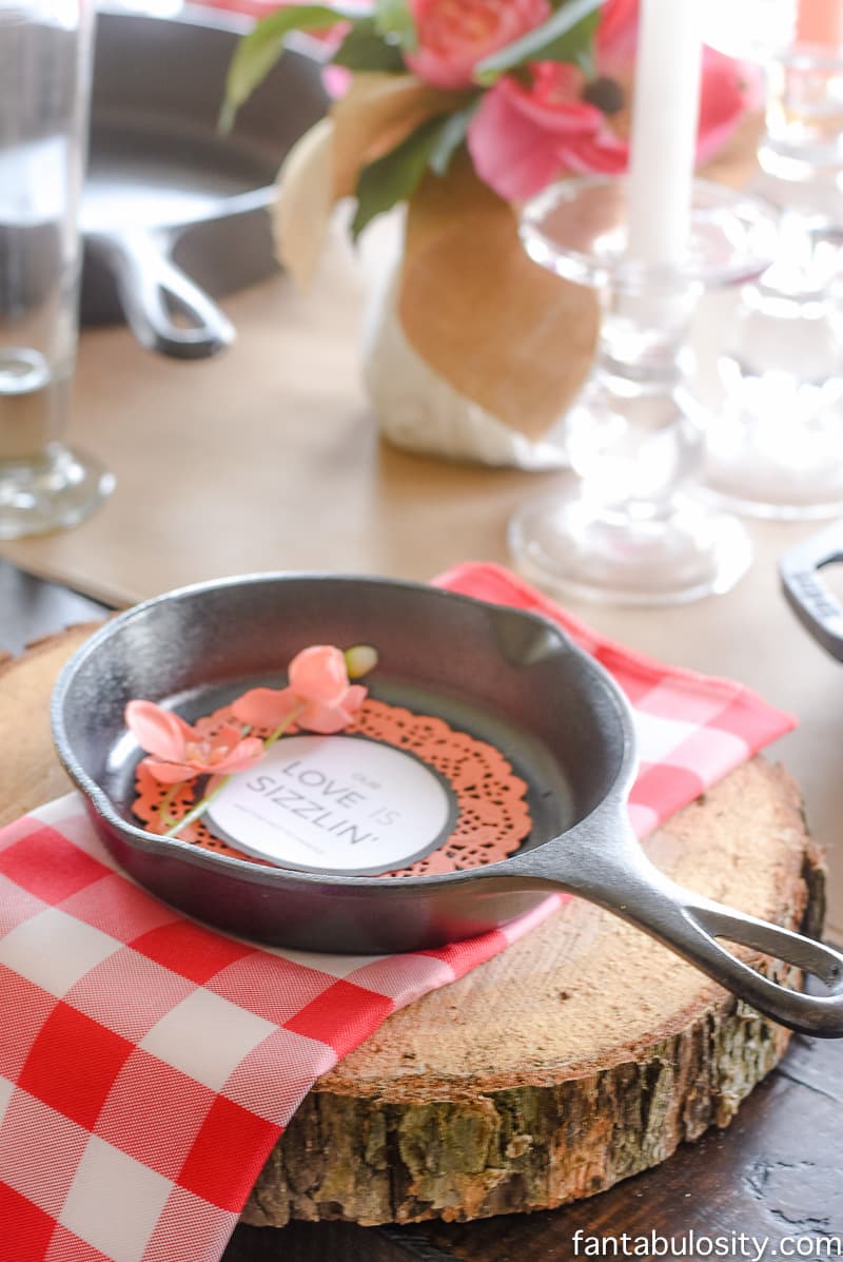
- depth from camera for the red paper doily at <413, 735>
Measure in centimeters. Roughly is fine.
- Depth: 66 cm.
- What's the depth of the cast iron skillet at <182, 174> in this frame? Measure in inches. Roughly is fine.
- The depth is 41 in.
